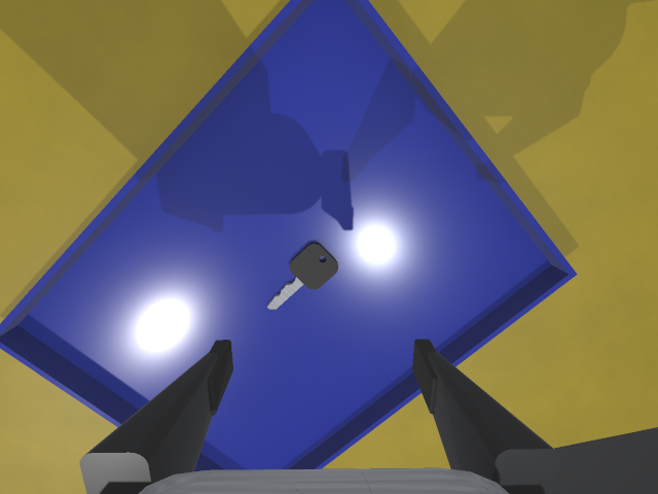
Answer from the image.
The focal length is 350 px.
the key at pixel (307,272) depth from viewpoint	20.2 cm.
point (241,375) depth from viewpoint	22.5 cm.
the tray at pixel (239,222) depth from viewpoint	19.5 cm.
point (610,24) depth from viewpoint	17.6 cm.
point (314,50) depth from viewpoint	17.1 cm.
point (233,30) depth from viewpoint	17.0 cm.
